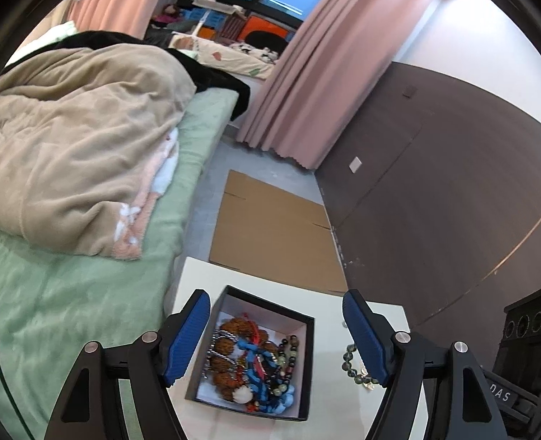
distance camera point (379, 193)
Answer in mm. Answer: approx. 1045mm
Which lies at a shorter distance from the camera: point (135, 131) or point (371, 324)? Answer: point (371, 324)
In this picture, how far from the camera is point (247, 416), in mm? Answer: approx. 160mm
